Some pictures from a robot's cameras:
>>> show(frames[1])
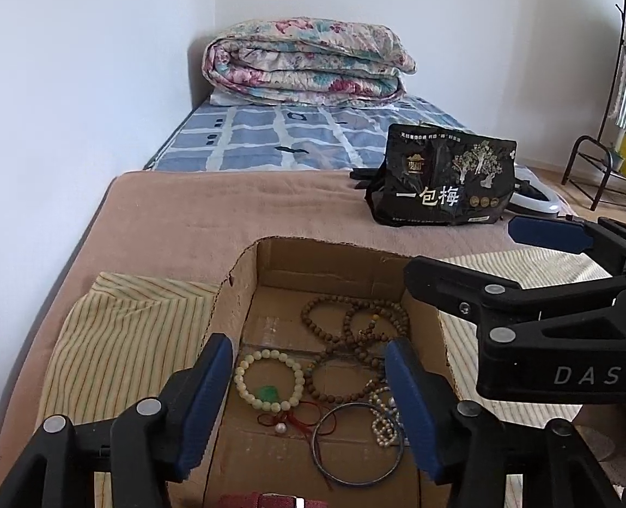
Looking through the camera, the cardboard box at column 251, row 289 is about 324 mm away.
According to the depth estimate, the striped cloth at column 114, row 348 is 265 mm from the camera.
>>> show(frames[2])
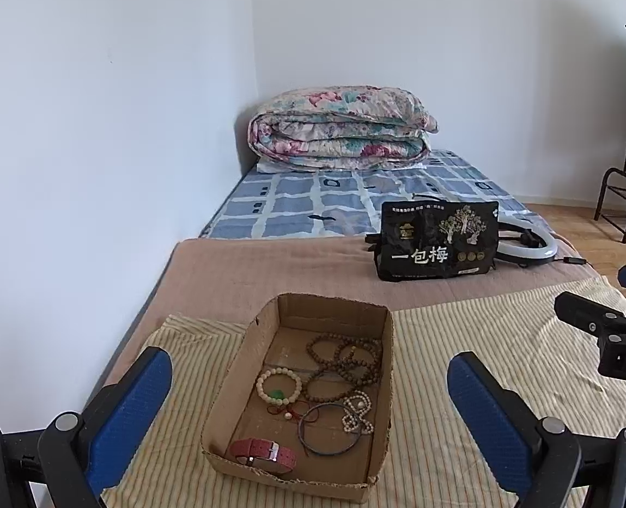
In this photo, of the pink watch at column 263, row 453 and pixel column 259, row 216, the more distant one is pixel column 259, row 216.
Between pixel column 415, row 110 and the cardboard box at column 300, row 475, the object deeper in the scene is pixel column 415, row 110.
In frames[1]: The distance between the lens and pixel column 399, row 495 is 190 mm.
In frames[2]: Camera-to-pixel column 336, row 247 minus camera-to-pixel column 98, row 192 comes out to 286 mm.
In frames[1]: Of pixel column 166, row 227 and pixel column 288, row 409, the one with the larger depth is pixel column 166, row 227.
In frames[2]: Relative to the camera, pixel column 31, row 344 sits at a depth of 284 mm.
